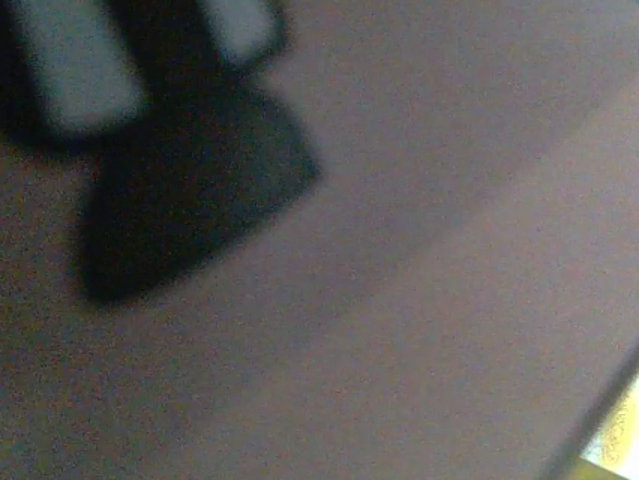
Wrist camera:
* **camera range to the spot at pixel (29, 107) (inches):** 3.5
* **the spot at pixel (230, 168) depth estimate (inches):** 4.4
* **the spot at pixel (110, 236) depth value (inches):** 3.9
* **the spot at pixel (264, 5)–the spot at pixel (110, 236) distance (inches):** 2.1
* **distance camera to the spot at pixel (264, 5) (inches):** 4.4
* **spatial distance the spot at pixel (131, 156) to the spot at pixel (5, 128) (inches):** 0.8
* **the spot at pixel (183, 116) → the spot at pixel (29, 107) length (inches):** 1.0
